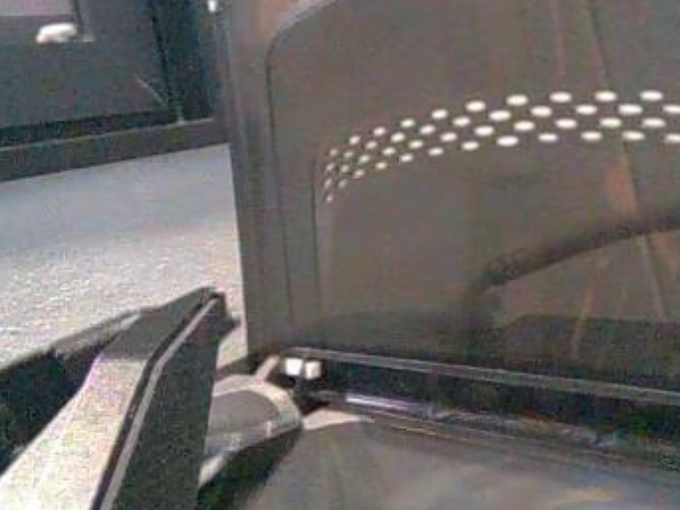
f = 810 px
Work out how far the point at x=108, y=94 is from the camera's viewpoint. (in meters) 0.663
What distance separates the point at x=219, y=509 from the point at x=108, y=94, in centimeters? 35.3
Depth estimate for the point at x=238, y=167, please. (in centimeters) 52.4
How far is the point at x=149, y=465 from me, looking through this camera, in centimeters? 8.3
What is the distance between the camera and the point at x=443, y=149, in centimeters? 42.1
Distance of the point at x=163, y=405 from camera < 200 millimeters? Yes.
